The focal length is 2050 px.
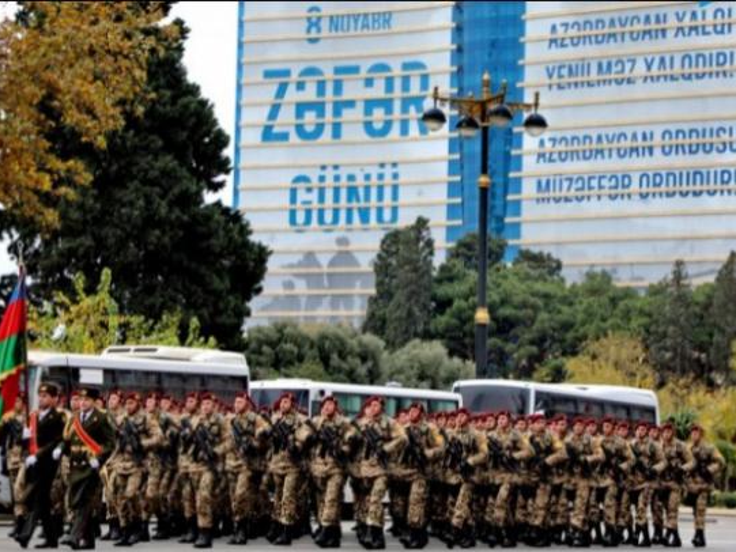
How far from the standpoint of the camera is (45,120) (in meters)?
27.0

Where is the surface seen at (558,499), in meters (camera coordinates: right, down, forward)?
(2.65, 3.12, 28.54)

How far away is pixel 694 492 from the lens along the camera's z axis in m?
30.0

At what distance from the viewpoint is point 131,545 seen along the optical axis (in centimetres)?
2423

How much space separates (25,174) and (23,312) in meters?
3.68

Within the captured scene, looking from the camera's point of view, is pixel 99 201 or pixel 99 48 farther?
pixel 99 201

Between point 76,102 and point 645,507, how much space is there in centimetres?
1023

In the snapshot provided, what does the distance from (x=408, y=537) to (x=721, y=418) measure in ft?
136

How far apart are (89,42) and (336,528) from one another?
6.77 m

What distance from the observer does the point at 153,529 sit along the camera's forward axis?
28.6m

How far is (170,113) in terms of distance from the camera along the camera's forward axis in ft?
185

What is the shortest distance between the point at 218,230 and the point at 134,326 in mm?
6454

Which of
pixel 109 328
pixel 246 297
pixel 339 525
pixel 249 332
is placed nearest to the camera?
pixel 339 525

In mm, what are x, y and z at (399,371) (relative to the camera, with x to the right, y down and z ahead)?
(1137, 3486, 74435)

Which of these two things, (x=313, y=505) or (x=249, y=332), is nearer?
(x=313, y=505)

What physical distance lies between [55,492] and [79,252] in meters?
30.6

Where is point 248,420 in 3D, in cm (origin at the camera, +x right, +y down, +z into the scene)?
(-145, 175, 2478)

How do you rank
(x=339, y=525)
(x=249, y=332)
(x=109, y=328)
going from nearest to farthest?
1. (x=339, y=525)
2. (x=109, y=328)
3. (x=249, y=332)

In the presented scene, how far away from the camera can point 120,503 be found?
24.8 meters

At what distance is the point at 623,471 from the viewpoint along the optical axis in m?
29.5

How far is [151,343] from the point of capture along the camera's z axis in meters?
50.0

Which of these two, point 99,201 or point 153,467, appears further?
point 99,201

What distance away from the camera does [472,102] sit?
32.8m
